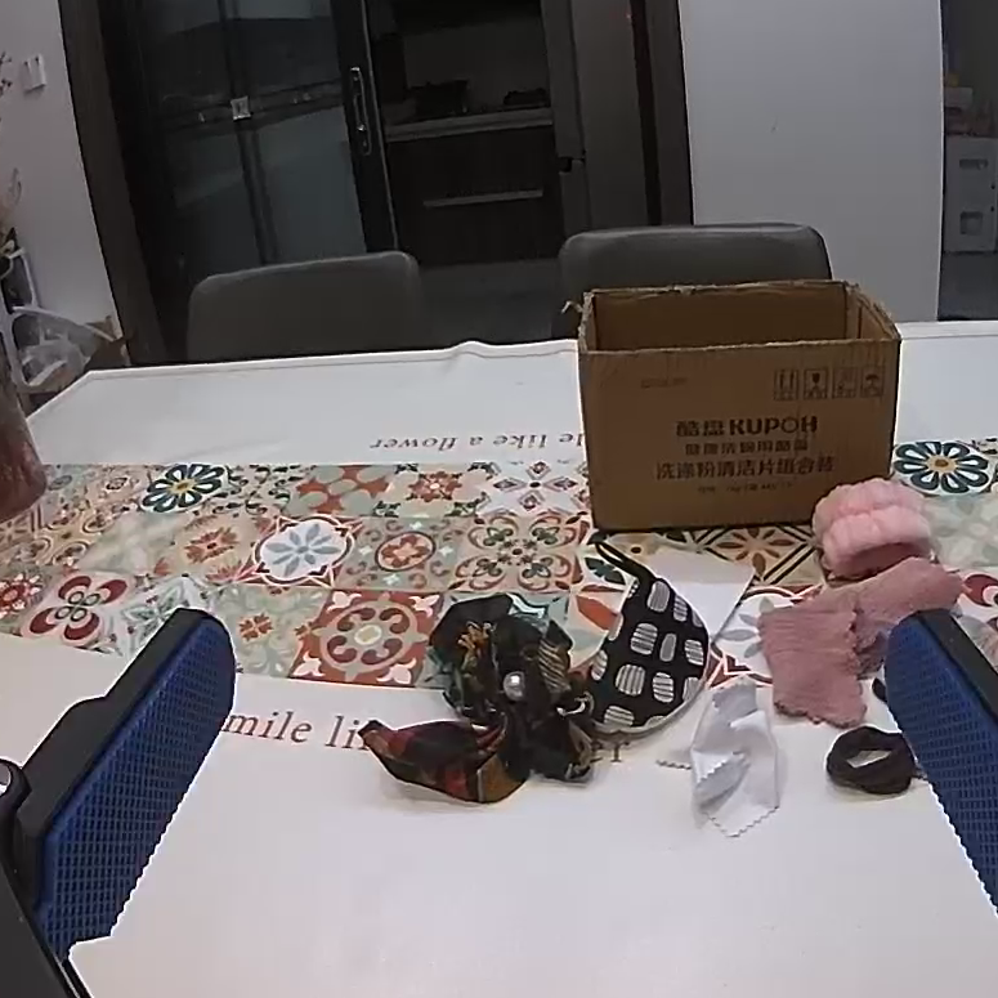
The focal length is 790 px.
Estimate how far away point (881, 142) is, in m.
1.597
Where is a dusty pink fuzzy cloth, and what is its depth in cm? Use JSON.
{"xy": [872, 523], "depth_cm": 50.5}
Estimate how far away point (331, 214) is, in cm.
194.0
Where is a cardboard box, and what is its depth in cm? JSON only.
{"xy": [729, 406], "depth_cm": 54.9}
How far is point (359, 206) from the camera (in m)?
1.892
